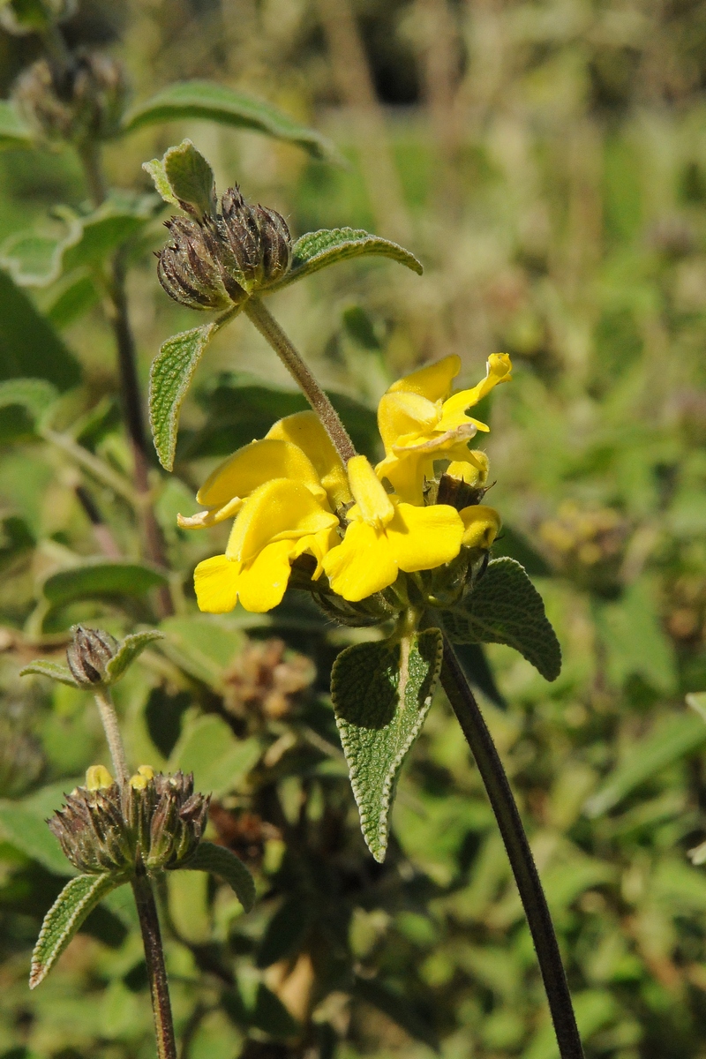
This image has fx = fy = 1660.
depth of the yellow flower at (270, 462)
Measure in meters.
0.415 meters
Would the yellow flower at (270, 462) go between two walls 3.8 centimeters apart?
yep
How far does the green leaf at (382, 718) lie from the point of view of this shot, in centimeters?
38.5 centimeters
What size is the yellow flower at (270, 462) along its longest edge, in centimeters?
4.3 centimeters
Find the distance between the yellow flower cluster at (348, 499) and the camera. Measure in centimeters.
41.7 centimeters
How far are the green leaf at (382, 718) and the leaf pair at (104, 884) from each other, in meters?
0.083 meters
